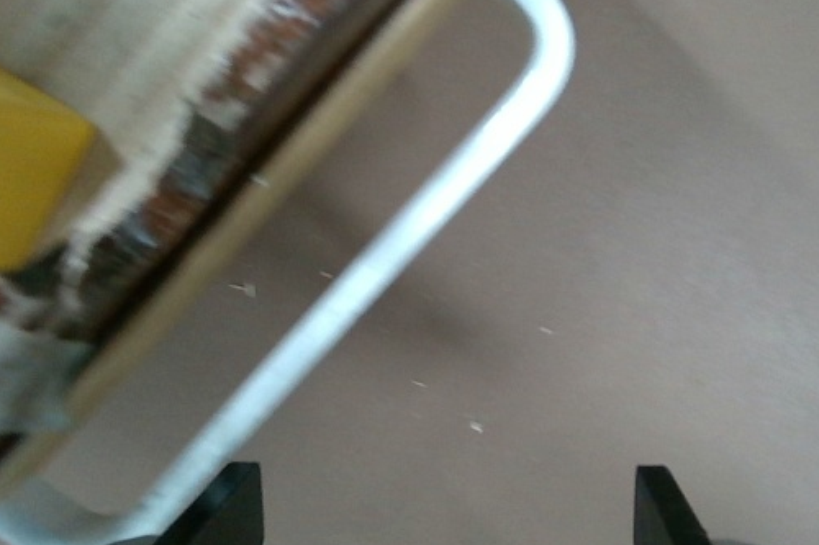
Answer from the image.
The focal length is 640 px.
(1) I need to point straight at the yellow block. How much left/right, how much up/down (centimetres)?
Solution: 9 left and 9 up
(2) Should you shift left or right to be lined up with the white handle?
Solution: left
